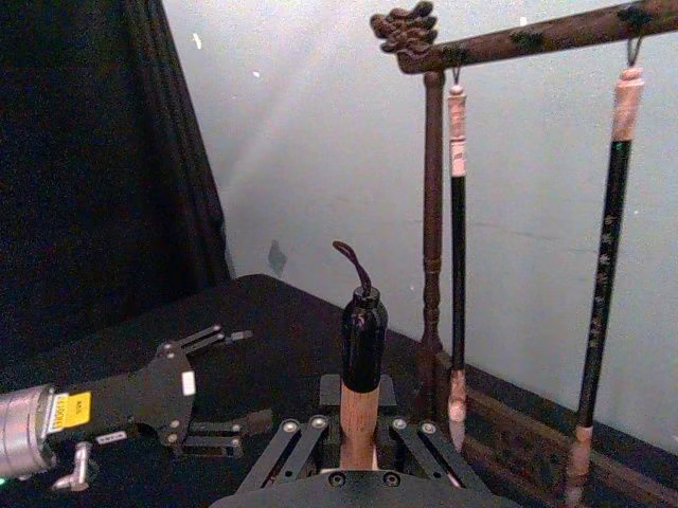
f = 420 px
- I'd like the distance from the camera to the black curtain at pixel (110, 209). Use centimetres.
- Somewhere near 79.5 cm.
